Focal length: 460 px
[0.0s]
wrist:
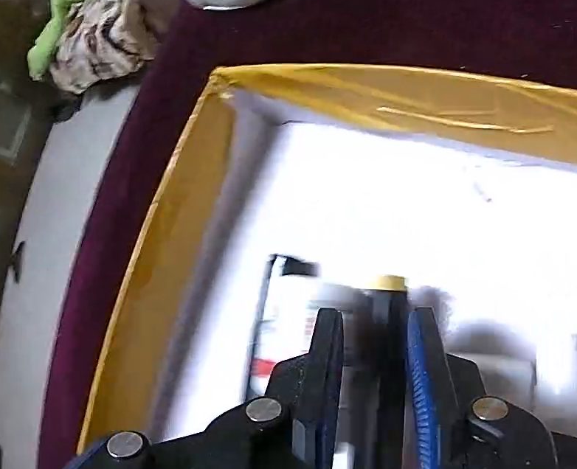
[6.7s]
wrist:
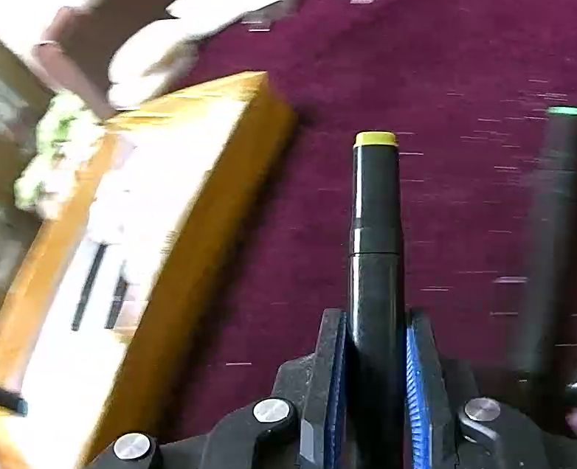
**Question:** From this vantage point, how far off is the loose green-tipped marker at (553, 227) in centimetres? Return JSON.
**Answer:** {"value_cm": 14.4}

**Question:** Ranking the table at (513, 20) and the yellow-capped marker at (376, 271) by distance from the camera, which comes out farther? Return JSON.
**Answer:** {"value": "table"}

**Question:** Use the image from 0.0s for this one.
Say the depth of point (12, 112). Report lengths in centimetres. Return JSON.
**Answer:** {"value_cm": 242.5}

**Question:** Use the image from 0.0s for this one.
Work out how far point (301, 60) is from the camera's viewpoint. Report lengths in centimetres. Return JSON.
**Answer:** {"value_cm": 21.5}

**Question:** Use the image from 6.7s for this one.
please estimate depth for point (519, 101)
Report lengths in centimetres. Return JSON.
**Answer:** {"value_cm": 19.5}

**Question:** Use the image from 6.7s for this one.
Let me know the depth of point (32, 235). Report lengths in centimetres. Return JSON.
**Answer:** {"value_cm": 289.7}

